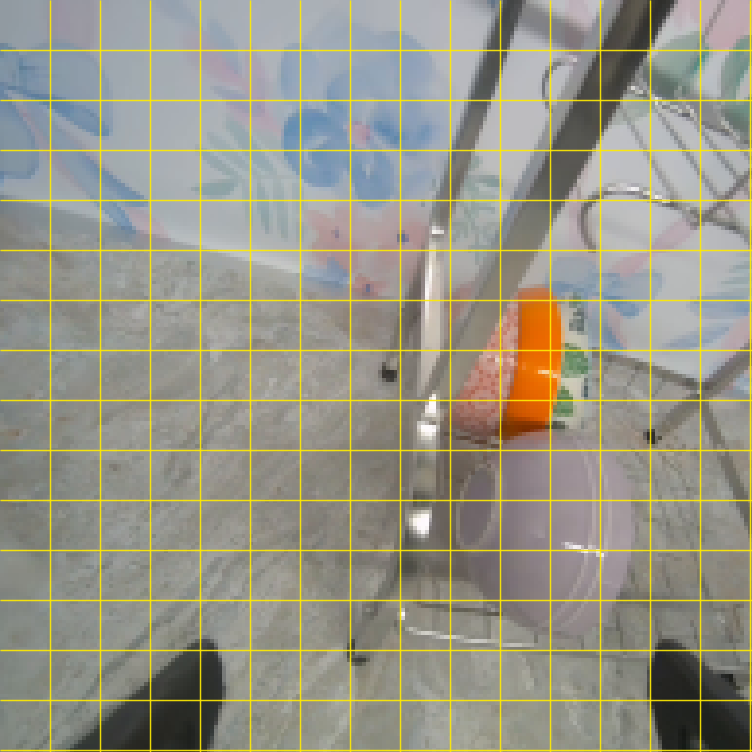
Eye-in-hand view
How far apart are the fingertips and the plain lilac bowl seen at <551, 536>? About 5.6 in.
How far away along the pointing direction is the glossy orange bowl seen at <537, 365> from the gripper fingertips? About 8.3 in.
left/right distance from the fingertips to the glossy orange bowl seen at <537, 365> 2.6 in to the right.
